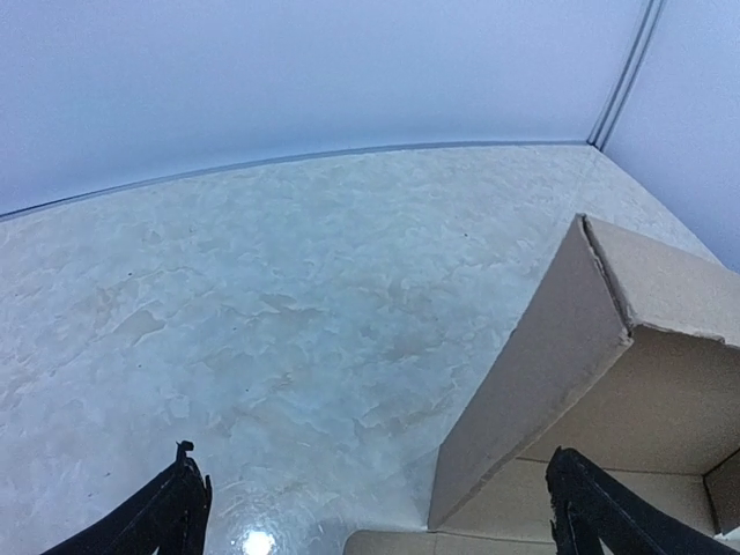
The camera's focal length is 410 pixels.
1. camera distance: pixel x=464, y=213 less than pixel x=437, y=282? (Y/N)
N
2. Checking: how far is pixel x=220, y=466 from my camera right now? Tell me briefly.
Measured from the camera, pixel x=220, y=466 is 21.8 centimeters away.
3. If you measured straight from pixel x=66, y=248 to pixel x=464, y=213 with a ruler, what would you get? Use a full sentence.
Measured point to point, pixel x=66, y=248 and pixel x=464, y=213 are 41.4 centimeters apart.
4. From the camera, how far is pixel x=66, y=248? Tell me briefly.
The scene depth at pixel x=66, y=248 is 31.3 centimeters.
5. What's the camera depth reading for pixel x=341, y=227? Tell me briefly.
The camera's distance to pixel x=341, y=227 comes out to 38.8 centimeters.
